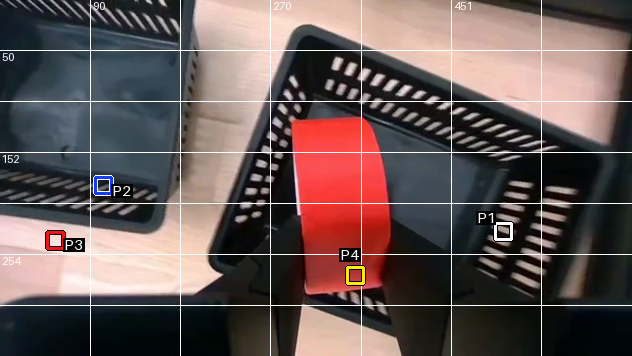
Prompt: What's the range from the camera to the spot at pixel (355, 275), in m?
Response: About 0.092 m

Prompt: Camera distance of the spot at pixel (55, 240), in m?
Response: About 0.186 m

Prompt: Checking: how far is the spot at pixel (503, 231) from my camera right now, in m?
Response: About 0.185 m

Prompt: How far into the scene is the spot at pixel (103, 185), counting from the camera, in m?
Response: About 0.178 m

